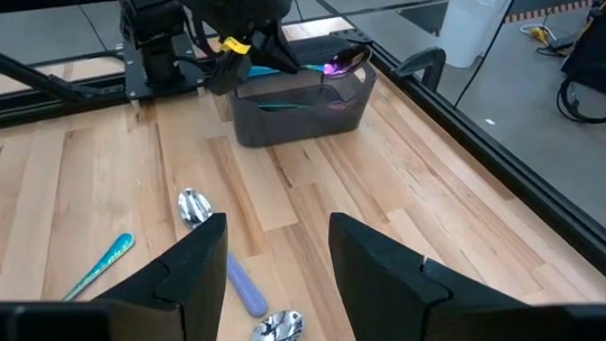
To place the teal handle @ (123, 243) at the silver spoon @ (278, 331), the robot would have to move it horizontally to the right in the image.
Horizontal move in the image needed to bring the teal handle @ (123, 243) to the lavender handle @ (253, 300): right.
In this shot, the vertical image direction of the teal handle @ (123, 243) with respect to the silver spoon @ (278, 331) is up.
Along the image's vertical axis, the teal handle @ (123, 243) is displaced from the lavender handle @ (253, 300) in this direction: up.
